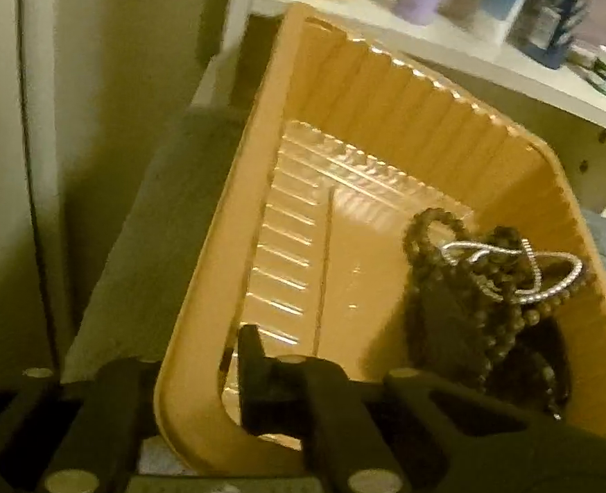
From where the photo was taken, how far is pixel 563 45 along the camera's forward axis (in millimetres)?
340

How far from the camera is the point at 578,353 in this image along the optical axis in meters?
0.23

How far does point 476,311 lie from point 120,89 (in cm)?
37.5

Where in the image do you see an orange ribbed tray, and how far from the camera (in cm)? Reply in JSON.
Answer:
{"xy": [218, 249], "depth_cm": 13.8}

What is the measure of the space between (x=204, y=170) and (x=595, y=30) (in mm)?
352

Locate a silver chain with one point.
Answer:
(535, 298)

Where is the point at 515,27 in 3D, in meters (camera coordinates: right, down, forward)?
(0.176, -0.169, 0.358)

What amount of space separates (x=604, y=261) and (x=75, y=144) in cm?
50.7

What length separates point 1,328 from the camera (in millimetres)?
458

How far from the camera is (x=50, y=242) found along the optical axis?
1.721 ft

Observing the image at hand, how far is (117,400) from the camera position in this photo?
8.2 cm

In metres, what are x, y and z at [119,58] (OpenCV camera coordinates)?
(-0.163, -0.170, 0.420)

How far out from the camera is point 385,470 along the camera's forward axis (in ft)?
0.21

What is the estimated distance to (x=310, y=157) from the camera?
30.0 cm

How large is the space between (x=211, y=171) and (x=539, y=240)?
0.21 meters

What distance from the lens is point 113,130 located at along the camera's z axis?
18.68 inches

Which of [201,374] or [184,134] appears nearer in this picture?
[201,374]

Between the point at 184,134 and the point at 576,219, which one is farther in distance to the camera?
the point at 184,134

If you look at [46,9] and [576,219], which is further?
[46,9]
